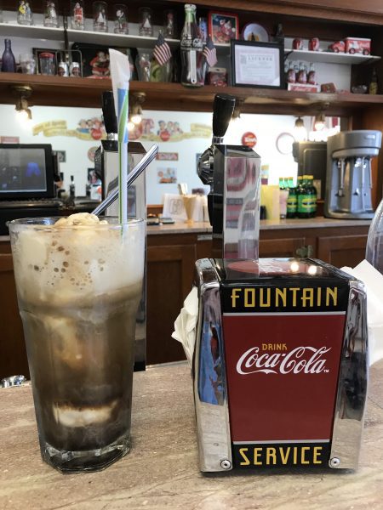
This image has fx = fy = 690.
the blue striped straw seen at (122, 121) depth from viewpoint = 19.3 inches
